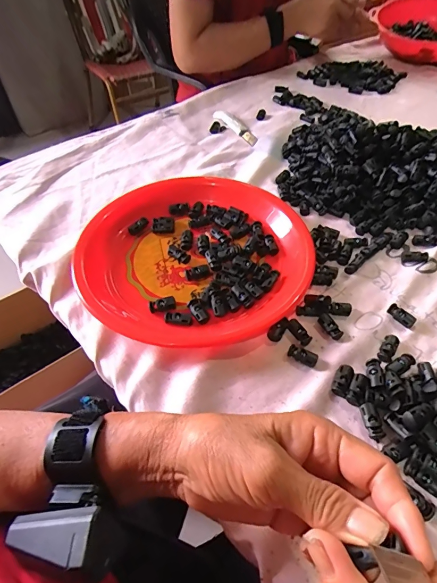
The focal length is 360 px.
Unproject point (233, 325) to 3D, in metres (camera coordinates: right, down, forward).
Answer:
(0.015, 0.034, 0.360)

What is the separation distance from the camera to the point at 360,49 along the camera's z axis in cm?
85.2

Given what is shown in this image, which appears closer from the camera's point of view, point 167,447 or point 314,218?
point 167,447

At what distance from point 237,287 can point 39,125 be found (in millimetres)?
1489

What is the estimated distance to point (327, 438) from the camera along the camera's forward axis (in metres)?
0.20

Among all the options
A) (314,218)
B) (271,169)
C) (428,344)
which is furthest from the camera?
(271,169)

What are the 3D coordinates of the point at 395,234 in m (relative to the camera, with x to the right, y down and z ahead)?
(0.215, -0.070, 0.440)

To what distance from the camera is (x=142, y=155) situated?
56.0 centimetres

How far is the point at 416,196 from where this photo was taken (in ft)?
1.47

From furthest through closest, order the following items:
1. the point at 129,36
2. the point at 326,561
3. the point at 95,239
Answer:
the point at 129,36 → the point at 95,239 → the point at 326,561

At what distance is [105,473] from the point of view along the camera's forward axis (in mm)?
226

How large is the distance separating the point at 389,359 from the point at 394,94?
590mm

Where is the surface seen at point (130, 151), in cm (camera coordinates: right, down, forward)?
(-13.7, -21.9, 56.4)

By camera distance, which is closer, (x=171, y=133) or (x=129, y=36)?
(x=171, y=133)

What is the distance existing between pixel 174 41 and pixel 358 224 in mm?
564

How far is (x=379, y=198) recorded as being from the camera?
1.505ft

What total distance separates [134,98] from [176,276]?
1.48m

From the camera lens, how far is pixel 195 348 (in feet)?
1.12

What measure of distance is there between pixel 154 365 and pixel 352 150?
15.16 inches

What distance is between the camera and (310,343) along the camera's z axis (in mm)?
351

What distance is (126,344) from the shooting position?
34.3 cm

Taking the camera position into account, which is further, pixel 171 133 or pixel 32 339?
pixel 32 339

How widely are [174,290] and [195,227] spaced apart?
100mm
